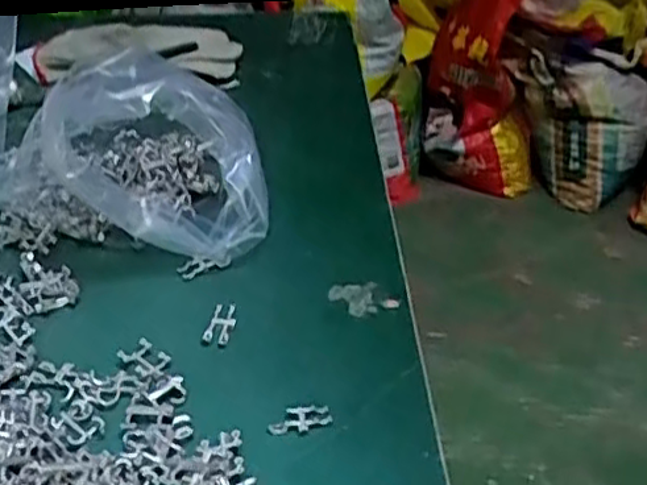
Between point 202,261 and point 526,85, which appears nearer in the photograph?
point 202,261

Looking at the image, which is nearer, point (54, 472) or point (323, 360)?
point (54, 472)

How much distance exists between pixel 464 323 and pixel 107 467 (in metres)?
1.206

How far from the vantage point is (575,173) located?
1902 millimetres

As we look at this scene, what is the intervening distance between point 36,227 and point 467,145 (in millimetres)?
1410

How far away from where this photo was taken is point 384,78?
5.589ft

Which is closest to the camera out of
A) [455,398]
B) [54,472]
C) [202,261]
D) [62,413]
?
[54,472]

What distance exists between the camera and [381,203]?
23.20 inches

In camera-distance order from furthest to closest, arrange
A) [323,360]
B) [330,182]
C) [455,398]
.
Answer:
1. [455,398]
2. [330,182]
3. [323,360]

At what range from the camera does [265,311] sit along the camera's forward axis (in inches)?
19.94

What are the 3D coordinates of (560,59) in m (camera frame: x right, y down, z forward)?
(0.505, -0.389, 1.698)

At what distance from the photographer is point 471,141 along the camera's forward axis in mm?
1826

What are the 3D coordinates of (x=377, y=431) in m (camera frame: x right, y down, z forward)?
(0.030, 0.105, 0.439)

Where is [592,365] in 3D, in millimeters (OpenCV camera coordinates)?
(509, 233, 1511)

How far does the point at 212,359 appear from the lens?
0.473m

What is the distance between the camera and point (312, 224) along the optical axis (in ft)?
1.887

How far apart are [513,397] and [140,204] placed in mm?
1048

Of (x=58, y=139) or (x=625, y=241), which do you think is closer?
(x=58, y=139)

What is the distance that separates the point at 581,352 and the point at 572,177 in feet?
1.720

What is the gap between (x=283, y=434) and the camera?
0.432 metres

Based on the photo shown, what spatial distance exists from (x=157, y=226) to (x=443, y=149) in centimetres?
138.5

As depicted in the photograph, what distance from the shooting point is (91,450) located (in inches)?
16.27

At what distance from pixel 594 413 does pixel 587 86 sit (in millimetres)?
712
